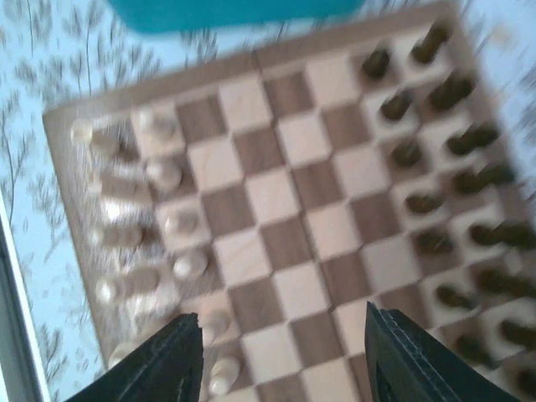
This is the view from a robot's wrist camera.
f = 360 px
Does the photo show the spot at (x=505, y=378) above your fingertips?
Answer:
no
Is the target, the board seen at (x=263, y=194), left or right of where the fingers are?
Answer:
left
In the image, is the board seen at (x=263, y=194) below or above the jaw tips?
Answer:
above
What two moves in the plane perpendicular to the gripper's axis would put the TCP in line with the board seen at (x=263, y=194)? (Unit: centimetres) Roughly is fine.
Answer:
left: 2 centimetres; down: 2 centimetres
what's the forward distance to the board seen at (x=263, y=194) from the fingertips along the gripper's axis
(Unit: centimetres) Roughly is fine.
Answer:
14 centimetres
